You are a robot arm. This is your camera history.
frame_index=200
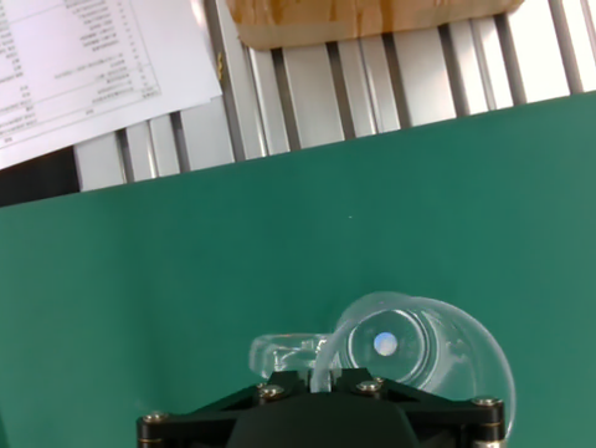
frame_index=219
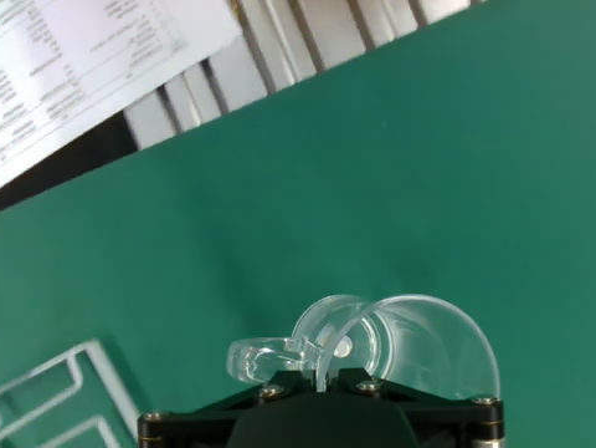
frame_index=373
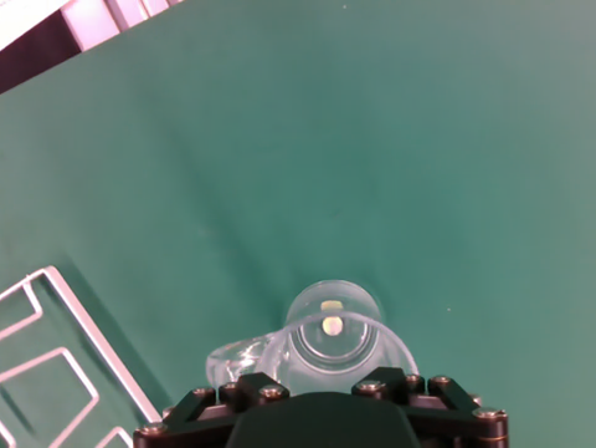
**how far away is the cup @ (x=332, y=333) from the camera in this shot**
Roughly 42.5 cm.

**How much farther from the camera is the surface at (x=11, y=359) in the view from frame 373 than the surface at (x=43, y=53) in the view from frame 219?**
7.4 cm.

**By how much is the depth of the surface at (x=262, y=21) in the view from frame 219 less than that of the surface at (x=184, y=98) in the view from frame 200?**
5.4 cm.

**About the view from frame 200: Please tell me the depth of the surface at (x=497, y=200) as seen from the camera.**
Roughly 37.9 cm.

